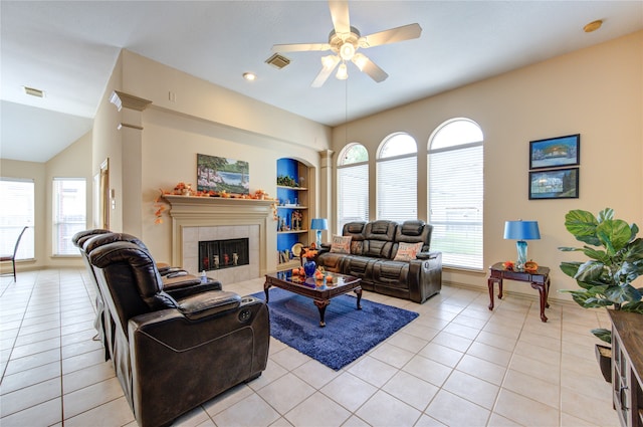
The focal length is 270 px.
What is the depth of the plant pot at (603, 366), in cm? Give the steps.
Endpoints: (604, 345), (606, 381)
True size ≈ 25.7 cm
Size in the image = √((606 - 604)² + (381 - 345)²) = 36 px
Distance = focal length · true size / size in the image = 270 · 25.7 / 36 = 192.8 cm
